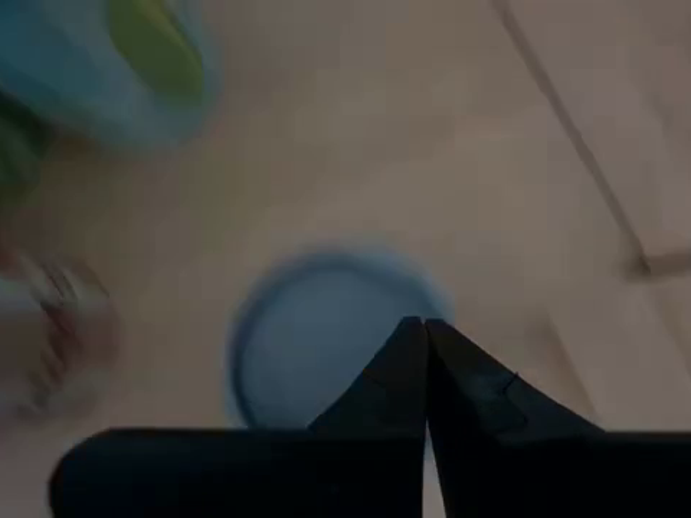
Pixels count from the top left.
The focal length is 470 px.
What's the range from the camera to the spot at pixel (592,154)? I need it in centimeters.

Approximately 20.9 cm.

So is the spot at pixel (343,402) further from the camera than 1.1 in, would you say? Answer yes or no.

yes

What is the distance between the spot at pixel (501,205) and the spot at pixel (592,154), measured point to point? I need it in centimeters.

About 7.3 cm apart.

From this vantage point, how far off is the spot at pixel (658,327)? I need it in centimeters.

It's 19.5 cm away.

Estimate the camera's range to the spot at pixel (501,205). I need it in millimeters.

Maybe 172 mm.

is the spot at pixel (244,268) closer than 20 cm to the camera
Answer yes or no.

yes

